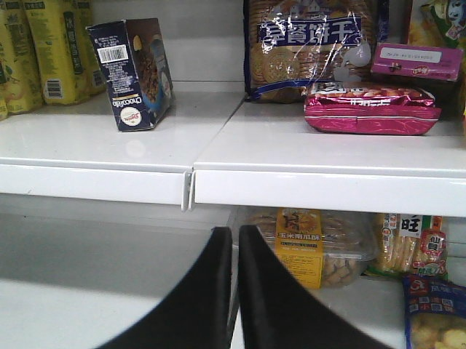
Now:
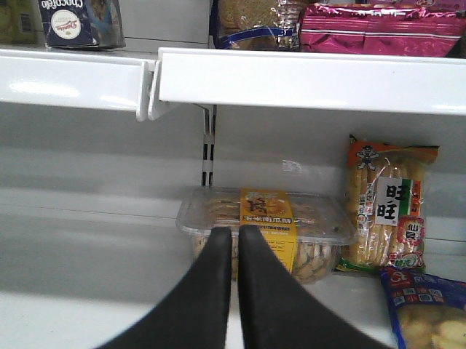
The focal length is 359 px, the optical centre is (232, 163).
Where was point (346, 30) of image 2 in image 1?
[341, 115]
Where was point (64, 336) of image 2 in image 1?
hidden
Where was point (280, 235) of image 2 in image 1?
[309, 252]
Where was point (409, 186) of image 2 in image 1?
hidden
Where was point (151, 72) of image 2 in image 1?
[190, 176]
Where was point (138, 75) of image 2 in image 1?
[181, 181]
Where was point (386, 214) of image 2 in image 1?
[410, 227]
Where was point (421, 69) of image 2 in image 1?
[378, 180]
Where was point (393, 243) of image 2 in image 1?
[417, 253]
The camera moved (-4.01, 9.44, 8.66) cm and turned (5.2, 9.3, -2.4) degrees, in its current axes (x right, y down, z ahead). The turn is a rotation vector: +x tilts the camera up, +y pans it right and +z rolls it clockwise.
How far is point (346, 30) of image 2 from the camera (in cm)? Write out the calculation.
Same point in image 1: (341, 115)
Lens distortion: small
Without the rotation = (341, 115) rotated by (-5.2, -9.3, 2.4) degrees = (280, 152)
Shift in y = 152 − 30 = 122 px
Pixels from centre = 152 − 163 = -11 px
Depth = (focal length × move down − pixels from centre × move ahead) ÷ shift = (359 × 9.44 − (-11) × 8.66) ÷ 122 = (3388.96 − (-95.26)) ÷ 122 = 3484.22 ÷ 122 = 28.6 cm
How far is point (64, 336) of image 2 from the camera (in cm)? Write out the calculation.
Same point in image 1: hidden, so can't triangulate
Depth ≈ 39.5 cm
